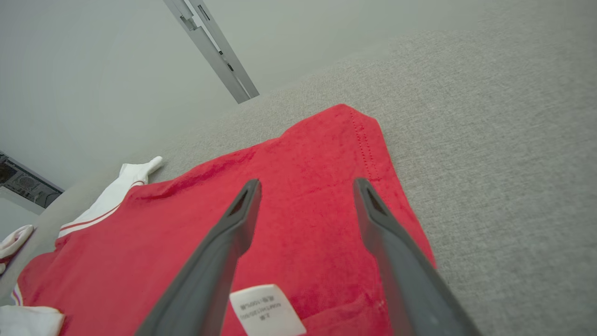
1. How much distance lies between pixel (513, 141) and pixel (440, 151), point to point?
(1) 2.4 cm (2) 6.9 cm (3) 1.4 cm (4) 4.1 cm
(4) 4.1 cm
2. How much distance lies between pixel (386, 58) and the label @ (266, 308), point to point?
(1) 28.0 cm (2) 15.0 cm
(1) 28.0 cm
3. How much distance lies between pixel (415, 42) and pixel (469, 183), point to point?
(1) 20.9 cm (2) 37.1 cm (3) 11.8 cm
(1) 20.9 cm
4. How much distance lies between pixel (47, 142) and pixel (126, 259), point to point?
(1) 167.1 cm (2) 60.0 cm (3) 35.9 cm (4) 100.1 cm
(4) 100.1 cm
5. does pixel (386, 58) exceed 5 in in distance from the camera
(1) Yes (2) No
(1) Yes
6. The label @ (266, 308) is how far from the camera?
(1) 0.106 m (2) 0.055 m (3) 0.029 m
(1) 0.106 m
